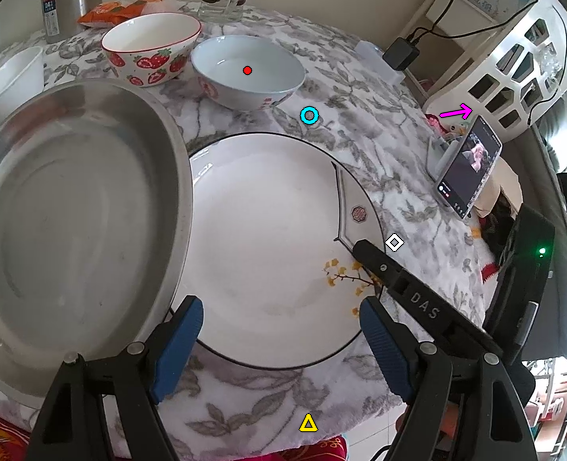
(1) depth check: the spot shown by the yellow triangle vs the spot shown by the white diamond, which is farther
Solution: The spot shown by the white diamond.
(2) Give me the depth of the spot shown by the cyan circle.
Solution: About 258 mm.
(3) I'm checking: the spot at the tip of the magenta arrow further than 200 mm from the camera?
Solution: Yes.
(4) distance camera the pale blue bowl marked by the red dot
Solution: About 223 mm.
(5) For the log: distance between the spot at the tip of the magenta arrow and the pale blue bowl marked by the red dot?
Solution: About 489 mm.
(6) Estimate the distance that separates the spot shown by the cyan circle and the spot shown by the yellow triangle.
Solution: About 307 mm.
